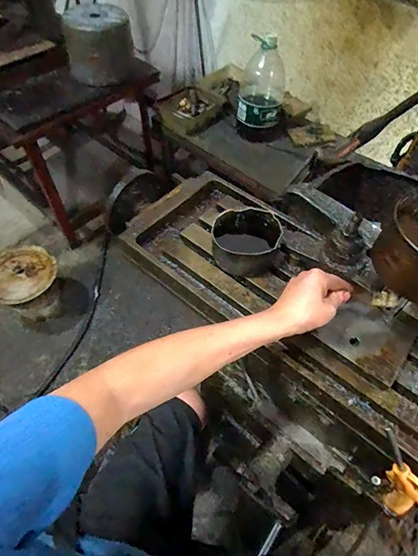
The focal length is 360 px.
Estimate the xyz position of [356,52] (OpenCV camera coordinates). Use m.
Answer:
(0.612, -0.939, 1.477)

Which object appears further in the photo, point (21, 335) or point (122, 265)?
point (122, 265)

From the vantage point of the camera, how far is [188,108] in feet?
5.132

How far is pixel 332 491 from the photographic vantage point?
948 mm

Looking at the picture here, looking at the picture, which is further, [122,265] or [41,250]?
[122,265]

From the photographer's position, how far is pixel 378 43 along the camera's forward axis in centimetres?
141.9

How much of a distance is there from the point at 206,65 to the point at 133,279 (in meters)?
1.316

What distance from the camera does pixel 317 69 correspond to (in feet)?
5.162

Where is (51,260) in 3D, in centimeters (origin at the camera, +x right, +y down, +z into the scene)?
(-59.8, -6.7, 135.7)

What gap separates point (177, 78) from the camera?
206.7 cm

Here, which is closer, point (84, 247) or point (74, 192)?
point (84, 247)

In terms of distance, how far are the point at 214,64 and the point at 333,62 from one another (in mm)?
731

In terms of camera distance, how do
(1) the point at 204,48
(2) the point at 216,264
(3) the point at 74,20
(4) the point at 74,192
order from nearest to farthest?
(2) the point at 216,264, (3) the point at 74,20, (1) the point at 204,48, (4) the point at 74,192

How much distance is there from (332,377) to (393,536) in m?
0.898

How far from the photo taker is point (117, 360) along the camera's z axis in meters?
0.361

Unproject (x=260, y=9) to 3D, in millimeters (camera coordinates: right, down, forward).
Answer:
(257, -1335, 1764)

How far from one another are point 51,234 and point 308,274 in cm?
154.6

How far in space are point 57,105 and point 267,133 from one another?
2.643ft

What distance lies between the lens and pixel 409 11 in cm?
130.2

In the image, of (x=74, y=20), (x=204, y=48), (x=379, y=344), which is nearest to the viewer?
(x=379, y=344)

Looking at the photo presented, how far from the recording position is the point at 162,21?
1844mm

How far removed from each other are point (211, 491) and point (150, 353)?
998 mm

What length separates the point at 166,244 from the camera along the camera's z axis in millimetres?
635
